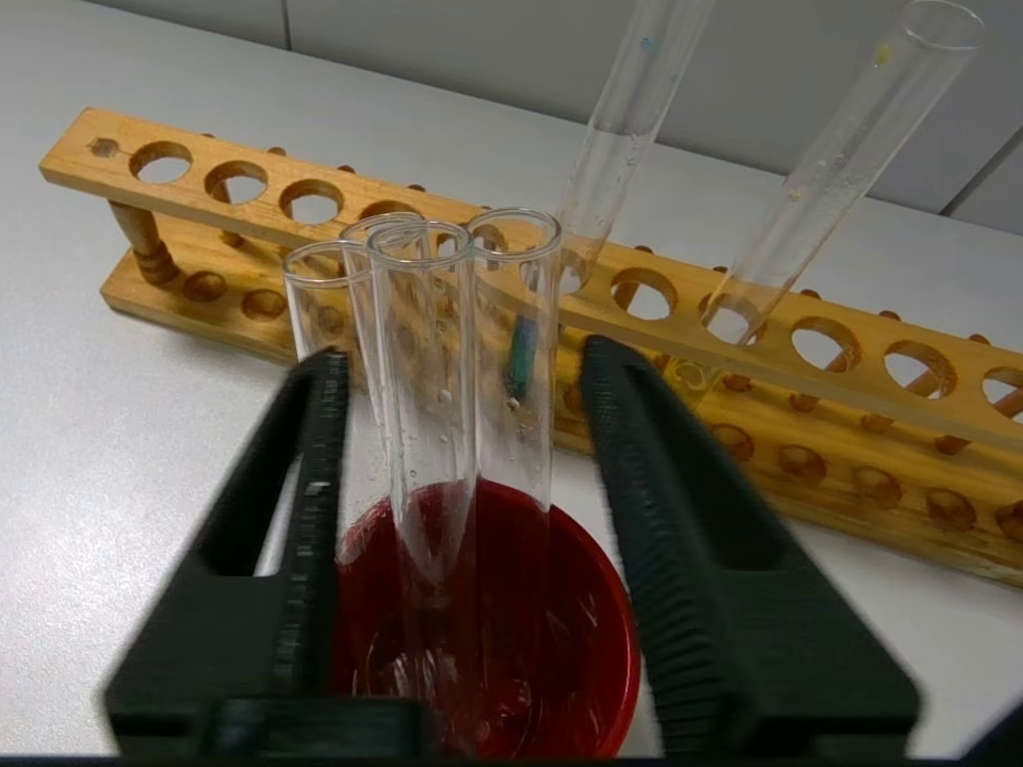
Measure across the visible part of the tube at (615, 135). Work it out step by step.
True size ≈ 1.6 cm
Endpoints: (589, 124), (646, 149)
Apparent size = √((646 - 589)² + (149 - 124)²) = 62 px
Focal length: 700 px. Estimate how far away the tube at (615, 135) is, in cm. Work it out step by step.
Depth = focal length × true size / apparent size = 700 × 1.6 / 62 = 18.1 cm
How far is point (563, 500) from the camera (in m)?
0.282
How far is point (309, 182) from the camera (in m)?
0.250
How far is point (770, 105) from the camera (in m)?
0.371
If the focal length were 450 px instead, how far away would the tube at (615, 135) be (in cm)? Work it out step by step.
Depth = focal length × true size / apparent size = 450 × 1.6 / 62 = 11.6 cm
